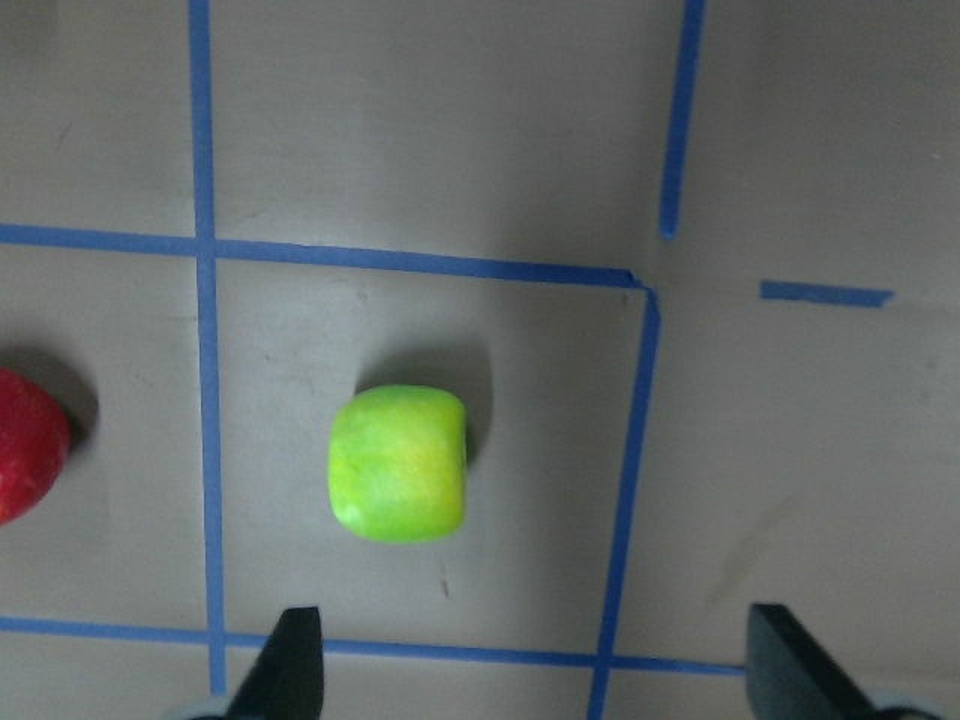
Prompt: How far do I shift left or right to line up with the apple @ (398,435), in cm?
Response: Left 5.3 cm

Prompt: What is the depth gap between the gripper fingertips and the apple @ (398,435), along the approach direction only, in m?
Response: 0.168 m

